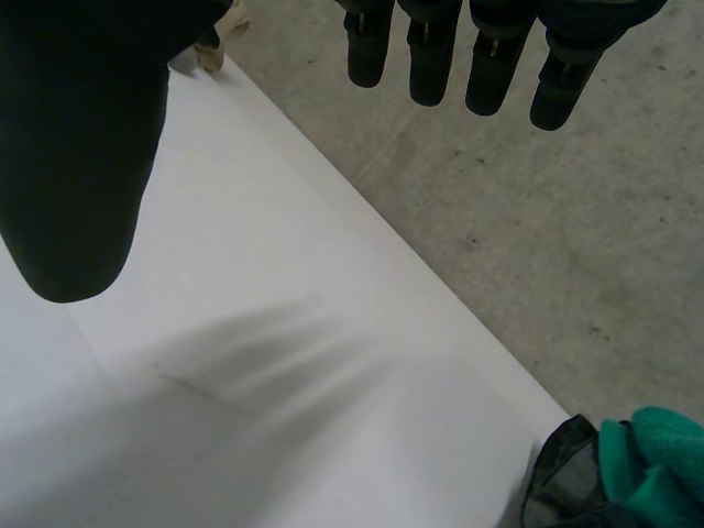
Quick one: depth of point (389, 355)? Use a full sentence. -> In camera coordinates, point (389, 355) has a depth of 0.373m.
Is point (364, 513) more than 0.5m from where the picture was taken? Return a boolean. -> false
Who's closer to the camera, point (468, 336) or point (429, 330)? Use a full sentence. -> Of point (468, 336) and point (429, 330), the one in front from the camera's view is point (429, 330).
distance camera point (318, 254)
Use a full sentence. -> The depth of point (318, 254) is 0.426m.
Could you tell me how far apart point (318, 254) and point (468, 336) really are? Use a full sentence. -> In the real scene, point (318, 254) and point (468, 336) are separated by 0.248m, point to point.
